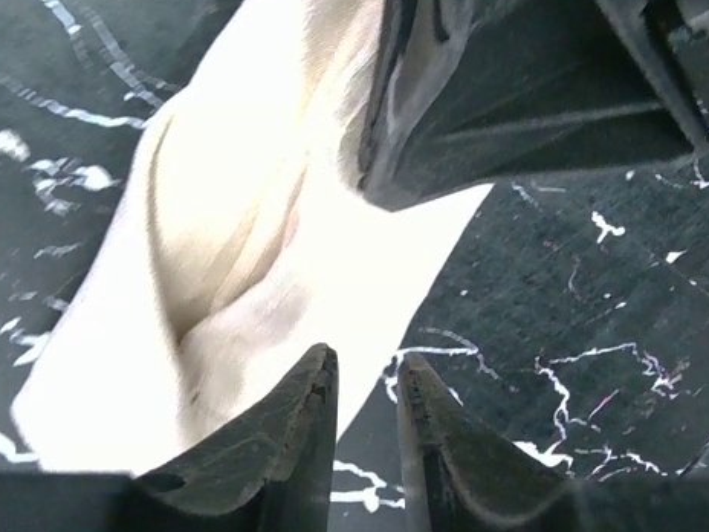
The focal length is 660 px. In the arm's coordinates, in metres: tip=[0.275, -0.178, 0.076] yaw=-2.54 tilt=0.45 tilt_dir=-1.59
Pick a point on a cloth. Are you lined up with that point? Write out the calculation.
Cloth: pixel (254, 268)
Where the gripper would land: (320, 262)
Gap right in the picture ≈ -0.019 m
Gap up in the picture ≈ -0.001 m
Picture right, in the arm's axes = (cos(yaw), sin(yaw)) = (cos(-2.54), sin(-2.54)) = (-0.824, -0.566)
Picture up, in the arm's axes = (-sin(yaw), cos(yaw)) = (0.566, -0.824)
Move = gap right × picture right + gap up × picture up = -0.019 × (-0.824, -0.566) + (-0.001) × (0.566, -0.824) = (0.015, 0.012) m
New position = tip + move = (0.275, -0.178) + (0.015, 0.012) = (0.290, -0.166) m
Length of the move = √(0.015² + 0.012²) = 0.019 m
Lined up (within 0.02 m)? 0.019 < 0.02, so yes
